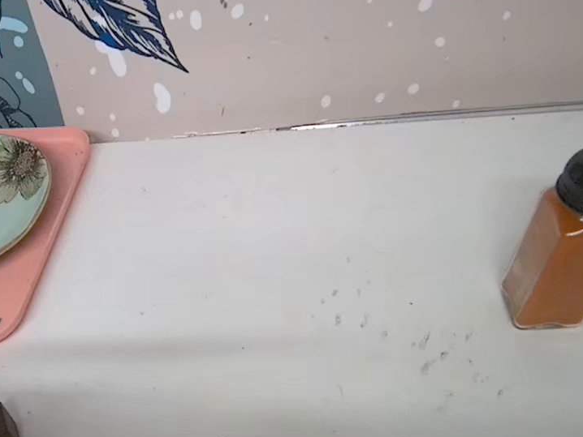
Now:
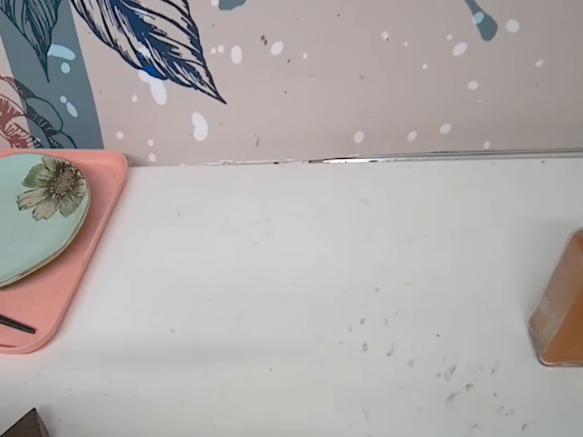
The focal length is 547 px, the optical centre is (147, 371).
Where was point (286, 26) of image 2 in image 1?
out of view
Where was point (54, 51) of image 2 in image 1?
[6, 24]
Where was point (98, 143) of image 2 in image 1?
[58, 120]
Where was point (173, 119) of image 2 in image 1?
[134, 91]
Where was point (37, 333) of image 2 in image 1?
[2, 323]
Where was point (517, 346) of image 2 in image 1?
[491, 310]
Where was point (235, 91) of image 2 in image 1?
[196, 58]
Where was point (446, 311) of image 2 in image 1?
[419, 278]
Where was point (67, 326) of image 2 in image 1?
[33, 313]
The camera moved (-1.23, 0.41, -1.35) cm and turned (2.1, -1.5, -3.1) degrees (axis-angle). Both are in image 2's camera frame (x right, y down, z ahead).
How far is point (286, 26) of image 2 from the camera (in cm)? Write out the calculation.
In image 1: out of view, so can't triangulate
Depth ≈ 50.3 cm
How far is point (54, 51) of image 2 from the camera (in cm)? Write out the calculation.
In image 1: (6, 24)
Lens distortion: small, but non-square pixels can throw off triangulation
Depth ≈ 56.6 cm
